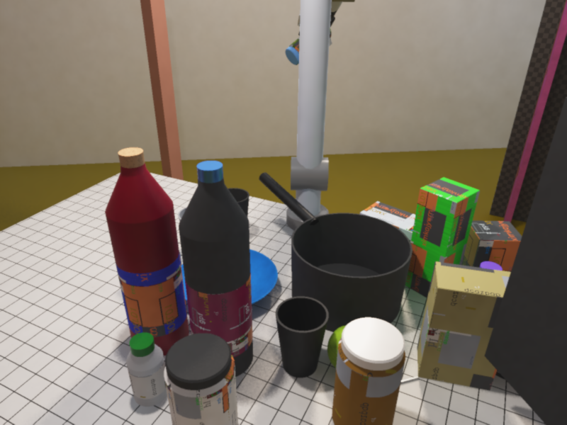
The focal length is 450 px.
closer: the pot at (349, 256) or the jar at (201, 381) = The jar.
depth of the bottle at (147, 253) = 58.2 cm.
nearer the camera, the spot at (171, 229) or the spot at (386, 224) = The spot at (171, 229).
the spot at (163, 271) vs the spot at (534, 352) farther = The spot at (163, 271).
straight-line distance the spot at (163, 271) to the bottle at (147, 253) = 4.0 cm.
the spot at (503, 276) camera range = 58.5 cm.
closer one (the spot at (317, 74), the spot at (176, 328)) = The spot at (176, 328).
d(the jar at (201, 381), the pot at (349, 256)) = 46.7 cm.
